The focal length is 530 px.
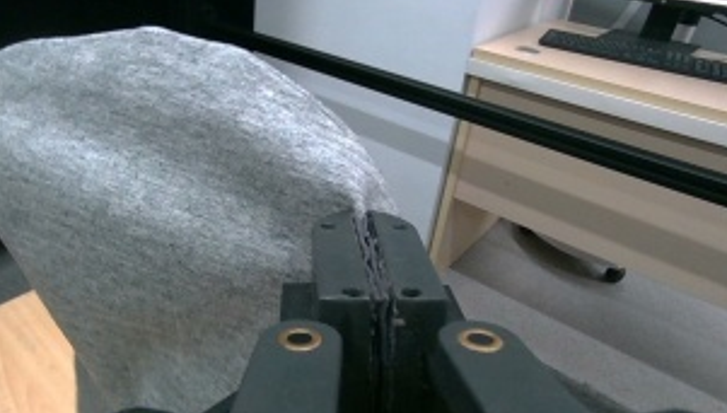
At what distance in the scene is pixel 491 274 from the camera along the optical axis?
1.750 meters

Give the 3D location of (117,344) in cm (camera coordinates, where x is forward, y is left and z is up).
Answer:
(13.8, 6.8, -3.8)

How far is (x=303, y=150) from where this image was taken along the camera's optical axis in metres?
0.115

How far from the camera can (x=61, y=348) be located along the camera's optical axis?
1.736 ft

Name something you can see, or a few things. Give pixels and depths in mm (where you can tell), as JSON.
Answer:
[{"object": "fabric", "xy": [153, 196], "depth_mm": 118}, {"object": "desk", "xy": [648, 138]}]

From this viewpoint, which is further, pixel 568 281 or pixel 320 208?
pixel 568 281

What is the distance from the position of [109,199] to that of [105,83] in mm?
28

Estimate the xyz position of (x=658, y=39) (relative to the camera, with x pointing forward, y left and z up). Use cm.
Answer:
(151.0, -79.5, 45.2)

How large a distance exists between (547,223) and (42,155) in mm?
1379

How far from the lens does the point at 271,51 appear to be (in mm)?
1267

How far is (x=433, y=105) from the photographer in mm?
1067

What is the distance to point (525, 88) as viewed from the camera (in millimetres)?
1247

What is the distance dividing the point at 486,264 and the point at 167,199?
1744mm

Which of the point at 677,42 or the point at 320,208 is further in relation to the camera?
the point at 677,42

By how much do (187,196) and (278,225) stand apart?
2.3 centimetres

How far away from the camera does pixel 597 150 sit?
0.903 meters

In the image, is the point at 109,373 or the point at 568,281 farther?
the point at 568,281

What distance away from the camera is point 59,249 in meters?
0.126
